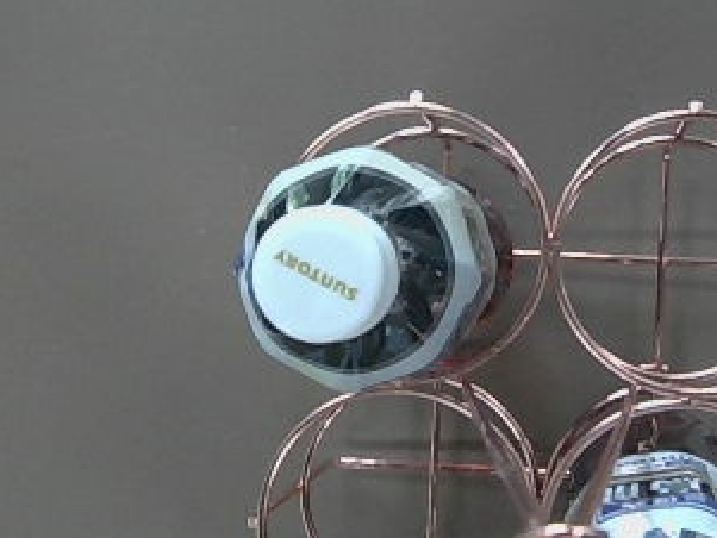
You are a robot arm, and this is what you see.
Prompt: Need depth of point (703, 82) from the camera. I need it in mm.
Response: ~441 millimeters

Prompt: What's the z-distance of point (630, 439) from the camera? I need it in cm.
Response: ~38.2 centimeters

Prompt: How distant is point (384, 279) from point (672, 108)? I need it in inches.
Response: ~8.5 inches

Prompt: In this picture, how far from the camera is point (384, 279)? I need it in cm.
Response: ~27.7 centimeters

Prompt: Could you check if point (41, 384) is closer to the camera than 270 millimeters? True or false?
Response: False

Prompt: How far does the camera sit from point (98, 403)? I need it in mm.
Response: ~474 millimeters

